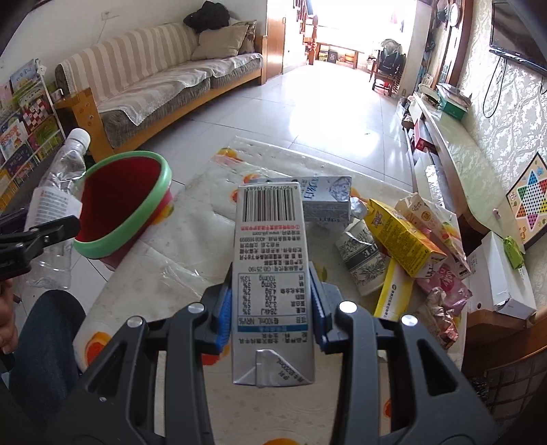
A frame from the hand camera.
<question>Compute the depth of point (297, 105) in camera coordinates. Report lengths in metres. Digits only.</question>
<answer>1.640</answer>
<question>How far back from the lens is point (138, 246)? Report lengths in metres. Digits only.</question>
<answer>0.261</answer>
<question>For point (203, 239) and point (222, 198), whose distance to the camera is larger?</question>
<answer>point (222, 198)</answer>
<question>How far off is point (261, 251) from whoever took this picture? Report lengths in metres. Digits only.</question>
<answer>0.099</answer>
